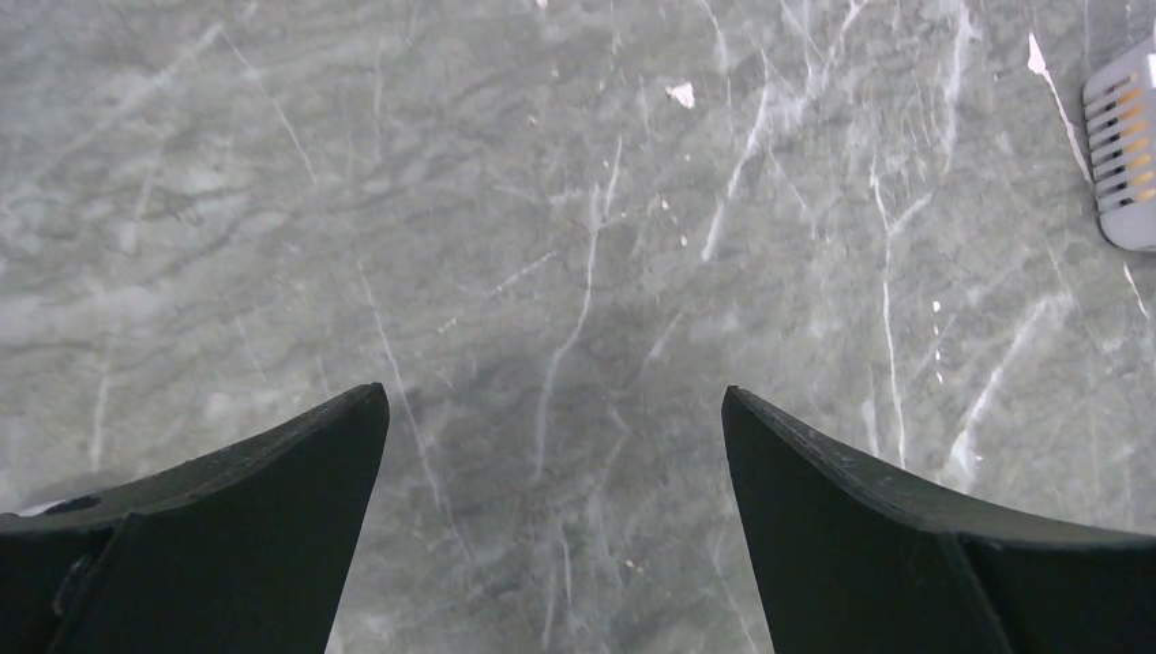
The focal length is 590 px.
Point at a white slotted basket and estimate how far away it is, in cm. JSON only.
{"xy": [1125, 150], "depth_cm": 24.9}
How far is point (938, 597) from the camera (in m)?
0.06
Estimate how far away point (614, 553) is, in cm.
20.5
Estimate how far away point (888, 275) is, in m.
0.24
